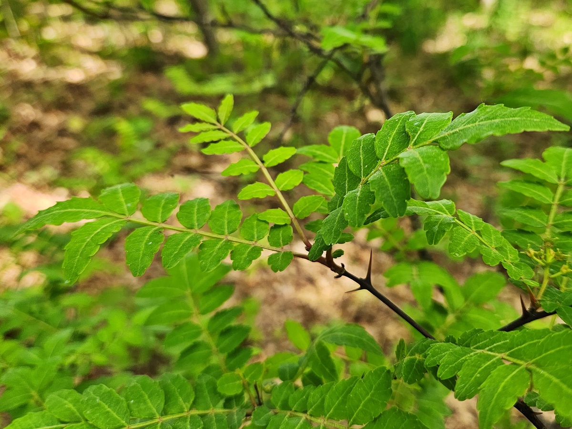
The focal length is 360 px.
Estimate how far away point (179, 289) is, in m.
0.158
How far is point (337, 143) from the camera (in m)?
0.142
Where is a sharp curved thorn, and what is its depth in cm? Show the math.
Location: (369, 268)
Edges: (368, 282), (371, 249)
Size in pixels = sqrt((371 - 368)^2 + (282 - 249)^2) = 33 px
Physical size: about 1.1 cm
Distance = focal length * physical size / size in pixels = 360 * 1.1 / 33 = 12.0 cm
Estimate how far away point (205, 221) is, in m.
0.120
